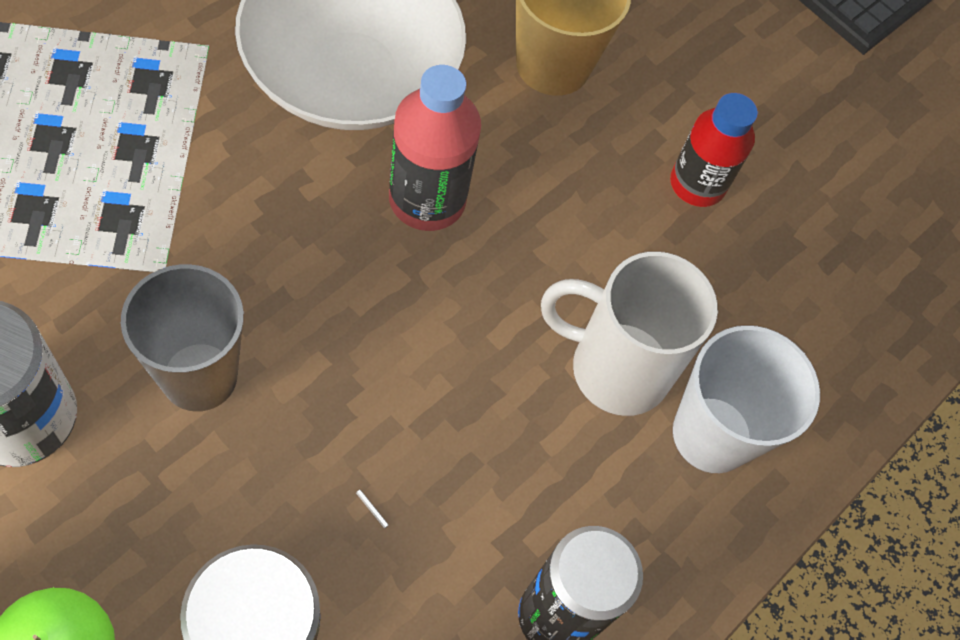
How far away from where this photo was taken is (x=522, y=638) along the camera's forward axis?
74.0cm

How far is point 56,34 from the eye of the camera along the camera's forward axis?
0.903 metres

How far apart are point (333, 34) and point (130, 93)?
17.0 centimetres

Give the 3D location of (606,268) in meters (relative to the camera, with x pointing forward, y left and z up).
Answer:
(0.868, -0.098, 0.040)

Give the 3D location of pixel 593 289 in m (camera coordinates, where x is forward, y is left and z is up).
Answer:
(0.748, -0.076, 0.020)

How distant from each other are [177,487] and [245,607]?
0.353 ft

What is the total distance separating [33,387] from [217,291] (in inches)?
5.03

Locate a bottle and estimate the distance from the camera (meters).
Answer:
(434, 151), 0.772 meters

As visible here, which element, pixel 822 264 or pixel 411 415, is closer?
pixel 411 415

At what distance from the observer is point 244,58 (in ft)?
2.794

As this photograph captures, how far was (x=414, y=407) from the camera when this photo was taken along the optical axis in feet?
2.629

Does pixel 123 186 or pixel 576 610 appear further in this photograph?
pixel 123 186

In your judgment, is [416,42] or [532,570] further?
[416,42]

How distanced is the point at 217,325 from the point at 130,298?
0.256ft

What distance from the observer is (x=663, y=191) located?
90.5cm

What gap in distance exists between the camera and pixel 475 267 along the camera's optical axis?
2.807 feet

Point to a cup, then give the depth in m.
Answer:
[744, 399], 0.812 m

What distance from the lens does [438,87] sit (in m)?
0.746

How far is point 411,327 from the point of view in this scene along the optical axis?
2.716ft
